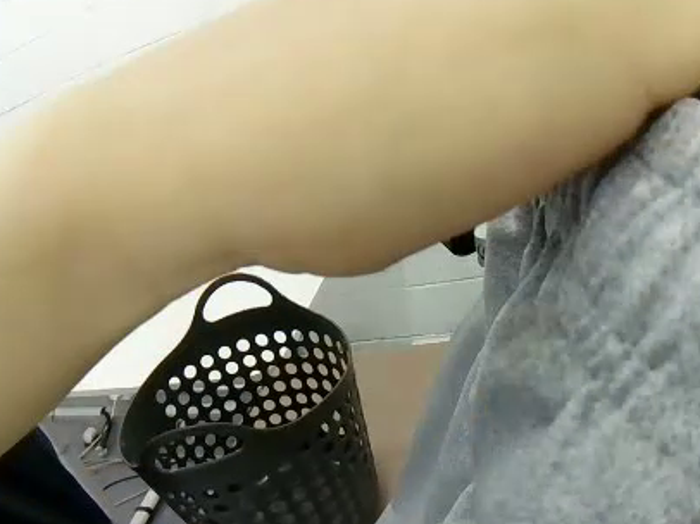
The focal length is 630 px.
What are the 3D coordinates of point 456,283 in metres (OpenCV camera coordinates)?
(0.334, 0.068, 1.951)

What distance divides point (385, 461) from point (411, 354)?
0.208m

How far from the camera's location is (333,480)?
537 mm

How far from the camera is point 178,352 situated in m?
0.660

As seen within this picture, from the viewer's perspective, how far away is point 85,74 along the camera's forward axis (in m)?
1.899

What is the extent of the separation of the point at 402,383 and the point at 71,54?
5.565 feet

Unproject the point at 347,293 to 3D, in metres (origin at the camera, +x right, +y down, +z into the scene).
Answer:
(-0.010, 0.105, 2.067)

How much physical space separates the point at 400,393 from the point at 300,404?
6.33 inches

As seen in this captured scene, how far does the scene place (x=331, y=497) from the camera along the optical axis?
0.542 metres

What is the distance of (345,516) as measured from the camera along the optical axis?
568 mm

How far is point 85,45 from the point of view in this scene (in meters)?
1.854

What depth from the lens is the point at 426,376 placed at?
0.820 m

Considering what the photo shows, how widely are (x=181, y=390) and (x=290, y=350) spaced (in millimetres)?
129

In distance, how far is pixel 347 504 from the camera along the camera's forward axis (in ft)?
1.846

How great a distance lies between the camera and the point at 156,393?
0.635 meters

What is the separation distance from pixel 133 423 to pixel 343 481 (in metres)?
0.220

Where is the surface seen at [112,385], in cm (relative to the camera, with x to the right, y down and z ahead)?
(-43.1, 21.7, 105.7)
